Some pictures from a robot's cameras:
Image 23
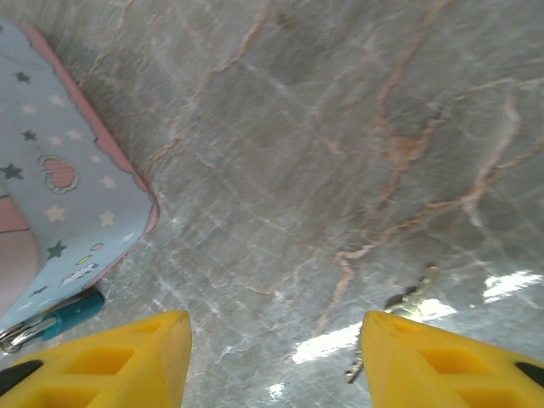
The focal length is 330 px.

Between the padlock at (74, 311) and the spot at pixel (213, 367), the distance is 80 millimetres.
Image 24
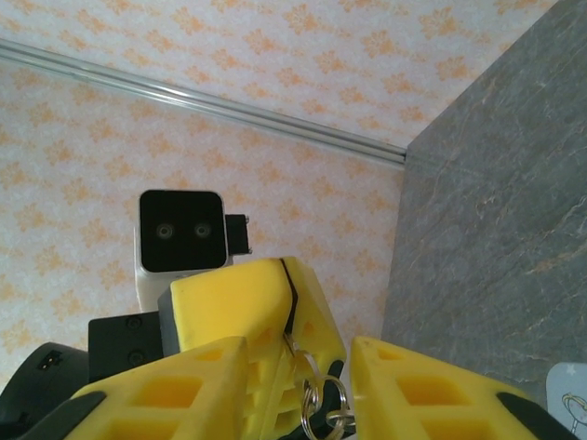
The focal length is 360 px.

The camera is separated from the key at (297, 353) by 102 millimetres.
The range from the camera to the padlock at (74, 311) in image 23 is 174 millimetres.
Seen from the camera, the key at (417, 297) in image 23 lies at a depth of 120 millimetres.
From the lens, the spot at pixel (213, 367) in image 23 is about 166 millimetres away.
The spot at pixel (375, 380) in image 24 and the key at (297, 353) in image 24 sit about 37 millimetres from each other.
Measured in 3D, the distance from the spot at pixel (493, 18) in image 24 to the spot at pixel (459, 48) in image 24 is 63 millimetres.
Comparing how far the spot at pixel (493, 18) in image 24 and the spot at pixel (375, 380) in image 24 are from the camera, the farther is the spot at pixel (493, 18) in image 24.
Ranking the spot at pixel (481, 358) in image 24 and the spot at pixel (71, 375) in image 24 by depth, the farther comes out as the spot at pixel (481, 358) in image 24.
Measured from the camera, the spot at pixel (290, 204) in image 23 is 133 millimetres away.
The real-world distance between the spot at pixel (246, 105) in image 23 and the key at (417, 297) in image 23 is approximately 97 millimetres.
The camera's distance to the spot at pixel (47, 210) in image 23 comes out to 113 millimetres.
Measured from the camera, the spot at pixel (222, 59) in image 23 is 132 millimetres away.
